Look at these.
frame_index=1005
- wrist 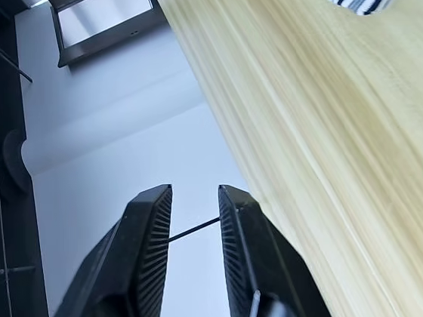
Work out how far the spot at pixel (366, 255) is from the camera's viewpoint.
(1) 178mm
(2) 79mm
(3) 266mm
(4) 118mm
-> 3
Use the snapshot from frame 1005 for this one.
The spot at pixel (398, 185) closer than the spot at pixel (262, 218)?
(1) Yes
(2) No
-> 2
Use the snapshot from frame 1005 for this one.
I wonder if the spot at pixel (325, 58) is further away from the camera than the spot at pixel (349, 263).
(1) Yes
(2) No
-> 2
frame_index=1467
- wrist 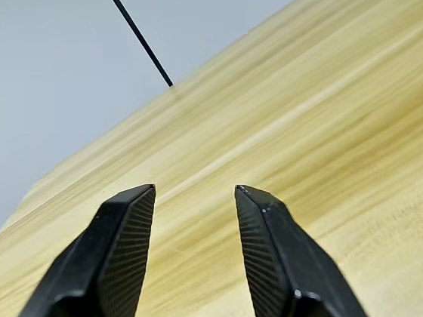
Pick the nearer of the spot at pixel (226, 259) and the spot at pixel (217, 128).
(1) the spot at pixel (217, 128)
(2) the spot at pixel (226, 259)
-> 2
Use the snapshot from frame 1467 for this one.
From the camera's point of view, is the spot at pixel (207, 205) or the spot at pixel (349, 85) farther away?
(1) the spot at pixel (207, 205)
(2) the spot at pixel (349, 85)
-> 2
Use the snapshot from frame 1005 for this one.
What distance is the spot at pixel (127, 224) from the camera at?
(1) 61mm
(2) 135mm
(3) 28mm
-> 1
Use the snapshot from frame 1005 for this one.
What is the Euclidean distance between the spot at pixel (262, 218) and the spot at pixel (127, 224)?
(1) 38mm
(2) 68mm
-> 1
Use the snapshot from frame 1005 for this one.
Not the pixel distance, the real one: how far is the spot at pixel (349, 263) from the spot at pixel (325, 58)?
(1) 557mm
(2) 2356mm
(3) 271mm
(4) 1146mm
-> 3
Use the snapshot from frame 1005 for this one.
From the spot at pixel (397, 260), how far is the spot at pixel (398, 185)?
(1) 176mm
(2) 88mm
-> 2
